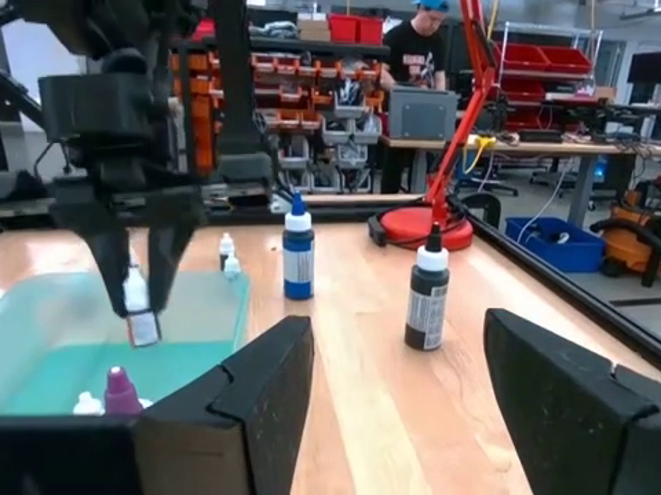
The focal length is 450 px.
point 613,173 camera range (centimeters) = 336.9
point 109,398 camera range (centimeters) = 19.4
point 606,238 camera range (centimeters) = 246.1
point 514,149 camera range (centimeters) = 227.6
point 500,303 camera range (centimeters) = 48.7
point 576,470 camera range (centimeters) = 6.7
